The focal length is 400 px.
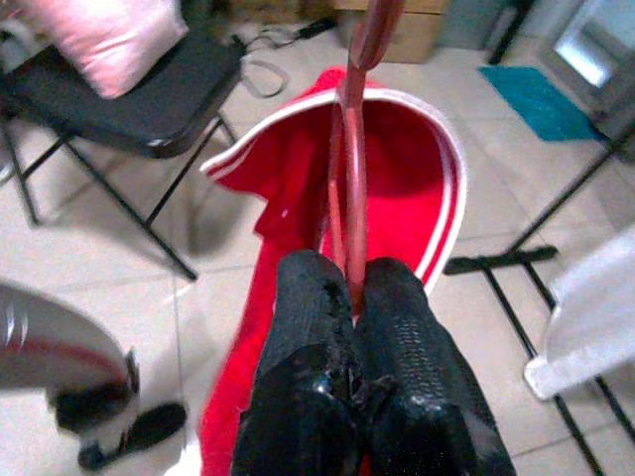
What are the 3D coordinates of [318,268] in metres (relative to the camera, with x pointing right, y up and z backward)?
(0.000, -0.007, -0.079)

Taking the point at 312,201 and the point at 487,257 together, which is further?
the point at 487,257

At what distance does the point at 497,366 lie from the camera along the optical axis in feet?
3.049

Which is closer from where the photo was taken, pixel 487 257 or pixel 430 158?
pixel 430 158

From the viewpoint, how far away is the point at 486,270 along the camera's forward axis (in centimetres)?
108.4

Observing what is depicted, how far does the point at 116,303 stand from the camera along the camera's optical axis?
35.03 inches

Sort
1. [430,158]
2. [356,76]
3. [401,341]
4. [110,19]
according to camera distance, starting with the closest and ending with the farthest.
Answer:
[401,341] < [356,76] < [430,158] < [110,19]

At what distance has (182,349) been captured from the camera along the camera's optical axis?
85.5 cm

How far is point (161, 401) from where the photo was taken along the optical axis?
2.604 ft

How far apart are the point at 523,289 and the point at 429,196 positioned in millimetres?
1095

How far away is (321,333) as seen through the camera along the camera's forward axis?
0.211ft

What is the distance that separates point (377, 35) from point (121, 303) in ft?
3.125

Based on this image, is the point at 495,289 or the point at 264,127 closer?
the point at 264,127

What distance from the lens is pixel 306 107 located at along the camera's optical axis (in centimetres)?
12.3

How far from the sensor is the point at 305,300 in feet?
0.232

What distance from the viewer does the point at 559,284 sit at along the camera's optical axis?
1077mm

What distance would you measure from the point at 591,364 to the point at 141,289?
969mm

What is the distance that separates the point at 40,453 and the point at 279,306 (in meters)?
0.901

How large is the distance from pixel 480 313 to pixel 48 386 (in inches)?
36.21

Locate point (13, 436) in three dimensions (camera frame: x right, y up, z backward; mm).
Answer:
(-560, -372, -726)

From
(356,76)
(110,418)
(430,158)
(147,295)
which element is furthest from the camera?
(147,295)

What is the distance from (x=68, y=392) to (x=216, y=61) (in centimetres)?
69.7

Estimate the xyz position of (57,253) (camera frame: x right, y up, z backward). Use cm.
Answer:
(-61.6, -4.6, -92.9)
